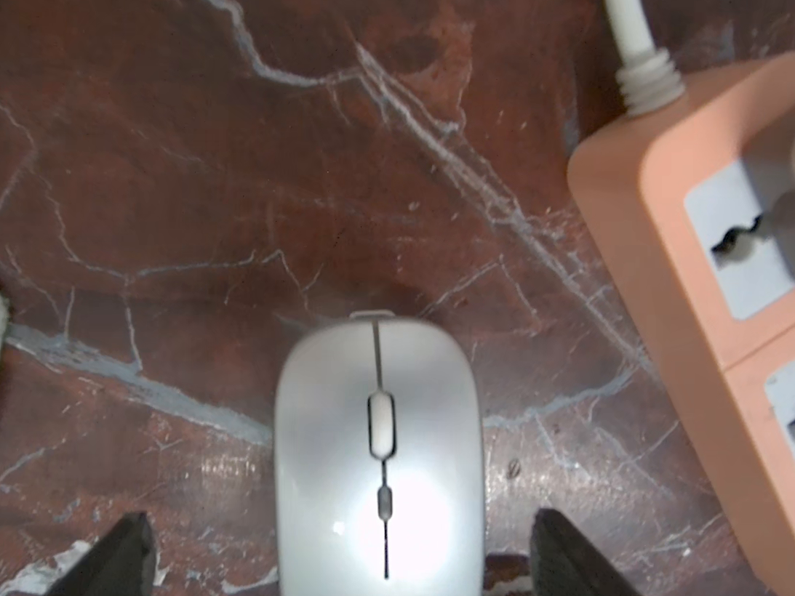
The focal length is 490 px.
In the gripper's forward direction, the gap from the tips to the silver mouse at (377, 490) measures 24 mm.
